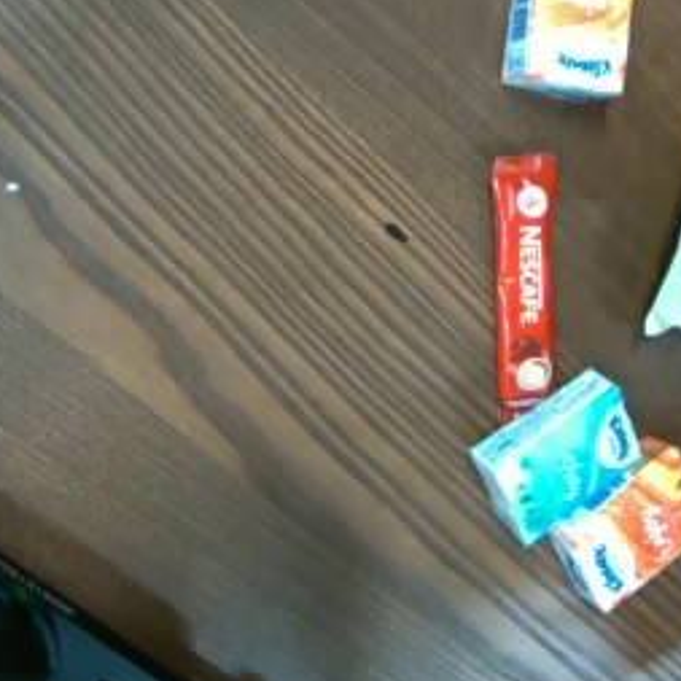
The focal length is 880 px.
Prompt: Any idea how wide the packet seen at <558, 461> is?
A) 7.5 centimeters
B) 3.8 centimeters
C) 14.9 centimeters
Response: A) 7.5 centimeters

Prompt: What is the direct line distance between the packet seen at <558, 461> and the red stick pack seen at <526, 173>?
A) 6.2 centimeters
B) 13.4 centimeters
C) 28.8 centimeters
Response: B) 13.4 centimeters

